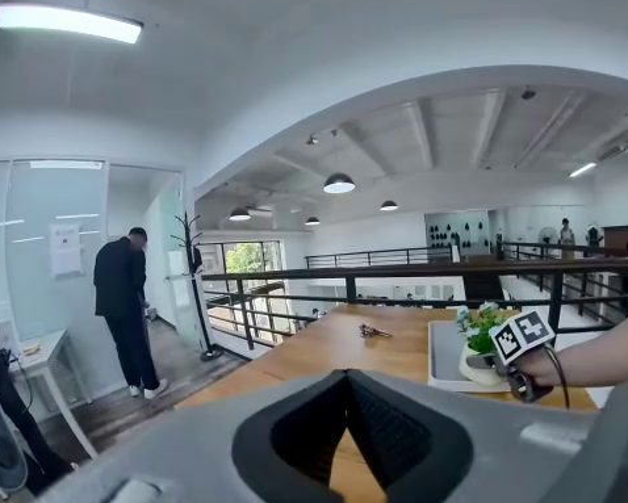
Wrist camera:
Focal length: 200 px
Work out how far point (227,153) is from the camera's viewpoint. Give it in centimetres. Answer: 212.6 cm
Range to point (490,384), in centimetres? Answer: 27.0 cm
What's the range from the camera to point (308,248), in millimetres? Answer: 9414 mm
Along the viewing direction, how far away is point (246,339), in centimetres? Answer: 237.5 cm
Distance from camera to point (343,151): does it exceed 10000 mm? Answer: no
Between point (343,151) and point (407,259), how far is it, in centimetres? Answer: 457.2 cm
